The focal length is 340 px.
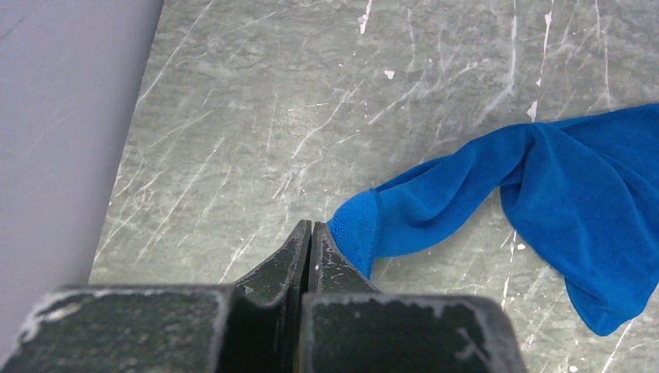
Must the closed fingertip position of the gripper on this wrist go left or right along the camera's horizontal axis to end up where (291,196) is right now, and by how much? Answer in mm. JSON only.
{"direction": "left", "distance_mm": 40}

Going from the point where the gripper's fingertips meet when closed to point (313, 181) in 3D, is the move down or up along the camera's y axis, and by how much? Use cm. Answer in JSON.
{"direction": "up", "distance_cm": 2.6}

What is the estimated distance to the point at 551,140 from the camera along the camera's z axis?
1.182 ft

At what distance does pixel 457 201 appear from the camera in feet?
1.206

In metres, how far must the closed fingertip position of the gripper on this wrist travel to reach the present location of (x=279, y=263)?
0.056

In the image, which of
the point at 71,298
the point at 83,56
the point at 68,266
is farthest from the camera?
the point at 68,266

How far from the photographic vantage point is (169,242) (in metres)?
0.422

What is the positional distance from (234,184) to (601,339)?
1.504 feet

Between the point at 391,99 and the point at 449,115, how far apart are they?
7.3 centimetres

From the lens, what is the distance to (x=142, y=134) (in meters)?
0.440

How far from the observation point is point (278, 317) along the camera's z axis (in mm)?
45

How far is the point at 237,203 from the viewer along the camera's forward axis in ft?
1.376

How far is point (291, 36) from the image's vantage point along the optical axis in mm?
437

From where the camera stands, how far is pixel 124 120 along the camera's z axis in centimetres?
44.8

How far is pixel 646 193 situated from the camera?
372 mm

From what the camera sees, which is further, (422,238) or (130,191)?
(130,191)

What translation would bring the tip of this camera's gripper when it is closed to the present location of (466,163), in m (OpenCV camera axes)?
(0.153, -0.044, 0.207)

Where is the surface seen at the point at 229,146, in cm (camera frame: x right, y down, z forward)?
(-12.6, -5.4, 42.8)

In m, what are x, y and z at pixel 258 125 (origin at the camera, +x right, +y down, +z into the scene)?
(-0.089, -0.081, 0.428)

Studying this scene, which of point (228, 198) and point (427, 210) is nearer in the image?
point (427, 210)

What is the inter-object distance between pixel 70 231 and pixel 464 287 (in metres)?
0.483

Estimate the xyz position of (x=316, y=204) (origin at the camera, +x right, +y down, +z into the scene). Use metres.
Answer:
(-0.014, 0.020, 0.411)

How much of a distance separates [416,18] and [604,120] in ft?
0.835

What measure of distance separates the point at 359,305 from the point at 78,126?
478 millimetres

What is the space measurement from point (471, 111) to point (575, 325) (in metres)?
0.270

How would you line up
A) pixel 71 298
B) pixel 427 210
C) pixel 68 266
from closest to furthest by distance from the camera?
pixel 71 298, pixel 427 210, pixel 68 266

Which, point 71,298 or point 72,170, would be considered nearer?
point 71,298
